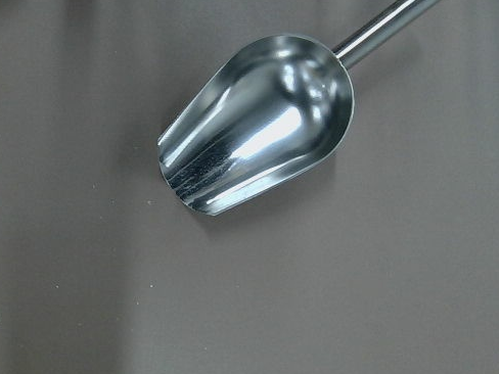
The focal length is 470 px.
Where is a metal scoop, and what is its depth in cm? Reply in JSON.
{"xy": [272, 113], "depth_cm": 34.2}
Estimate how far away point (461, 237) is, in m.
0.366
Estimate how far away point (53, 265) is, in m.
0.358
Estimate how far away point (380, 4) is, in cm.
37.9
